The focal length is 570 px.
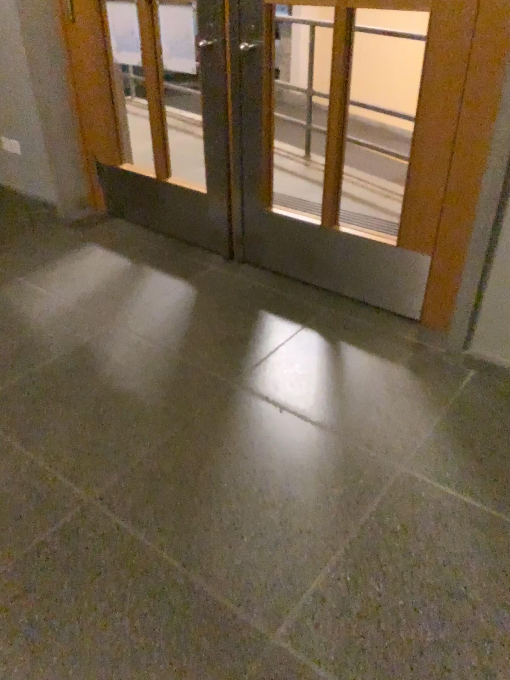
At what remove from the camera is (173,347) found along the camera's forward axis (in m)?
2.35

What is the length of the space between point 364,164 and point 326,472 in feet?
8.62

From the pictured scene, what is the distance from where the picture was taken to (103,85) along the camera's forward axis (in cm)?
307

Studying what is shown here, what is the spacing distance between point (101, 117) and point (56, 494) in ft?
7.34

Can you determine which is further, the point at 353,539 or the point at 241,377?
the point at 241,377

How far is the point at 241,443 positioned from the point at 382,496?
1.58 ft

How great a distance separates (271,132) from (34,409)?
1.55m

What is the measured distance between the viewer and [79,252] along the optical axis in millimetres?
3107

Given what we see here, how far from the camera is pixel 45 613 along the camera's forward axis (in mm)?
1425

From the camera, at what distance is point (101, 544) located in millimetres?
1578

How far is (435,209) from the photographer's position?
2.19m

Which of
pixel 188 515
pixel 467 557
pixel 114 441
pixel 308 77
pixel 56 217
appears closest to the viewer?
pixel 467 557

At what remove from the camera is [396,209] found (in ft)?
11.9

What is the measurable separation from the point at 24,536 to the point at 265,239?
5.74 ft

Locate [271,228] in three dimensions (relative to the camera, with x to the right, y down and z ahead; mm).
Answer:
(83, -506, 2768)

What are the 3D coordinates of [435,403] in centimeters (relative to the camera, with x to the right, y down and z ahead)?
(65, 26, 205)

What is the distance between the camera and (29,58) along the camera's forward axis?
121 inches

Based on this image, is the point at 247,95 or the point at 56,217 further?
the point at 56,217

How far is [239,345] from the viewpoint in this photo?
2.36m

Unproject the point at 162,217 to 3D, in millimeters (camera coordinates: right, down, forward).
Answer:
(-516, -645, 3205)

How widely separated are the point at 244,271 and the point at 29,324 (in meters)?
1.05

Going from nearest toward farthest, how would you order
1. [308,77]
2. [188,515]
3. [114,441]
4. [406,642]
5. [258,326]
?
1. [406,642]
2. [188,515]
3. [114,441]
4. [258,326]
5. [308,77]

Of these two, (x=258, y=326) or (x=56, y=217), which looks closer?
(x=258, y=326)
